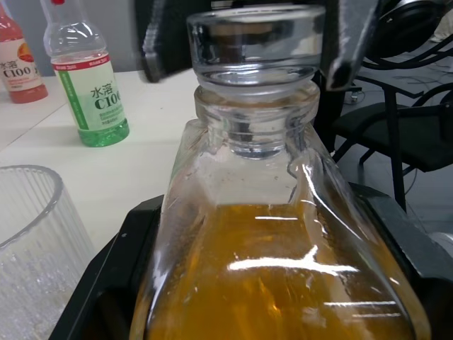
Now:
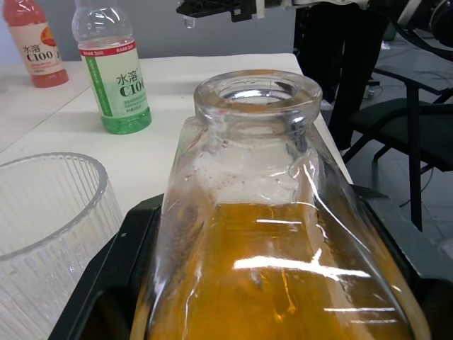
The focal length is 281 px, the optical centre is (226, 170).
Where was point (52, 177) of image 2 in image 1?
[12, 190]
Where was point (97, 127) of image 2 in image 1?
[74, 141]
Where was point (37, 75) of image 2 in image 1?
[15, 91]
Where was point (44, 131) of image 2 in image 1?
[20, 146]
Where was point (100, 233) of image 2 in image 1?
[53, 242]
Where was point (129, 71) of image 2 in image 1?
[104, 84]
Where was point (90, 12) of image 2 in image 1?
[61, 27]
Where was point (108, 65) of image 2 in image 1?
[82, 78]
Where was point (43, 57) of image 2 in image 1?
[20, 73]
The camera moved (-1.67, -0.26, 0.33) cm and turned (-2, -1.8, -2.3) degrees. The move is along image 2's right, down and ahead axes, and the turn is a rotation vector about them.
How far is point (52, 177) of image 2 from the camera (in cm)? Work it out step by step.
Same point in image 1: (12, 190)
Lens distortion: small
Corrected for the turn = (12, 190) rotated by (2, 1.8, 2.3) degrees = (25, 172)
Disparity in x = 25 - 52 = -27 px
Pixels from centre = 25 - 226 = -201 px
Depth = (focal length × move right - pixels from centre × move ahead) / disparity = (281 × (-1.67) - (-201) × 0.33) / (-27) = (-469.27 - (-66.33)) / (-27) = -402.94 / (-27) = 14.9 cm
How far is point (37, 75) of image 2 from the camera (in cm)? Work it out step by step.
Same point in image 1: (15, 91)
Lens distortion: small
Corrected for the turn = (15, 91) rotated by (2, 1.8, 2.3) degrees = (30, 74)
Disparity in x = 30 - 37 = -7 px, too small to triangulate
Estimated depth ≈ 50.4 cm
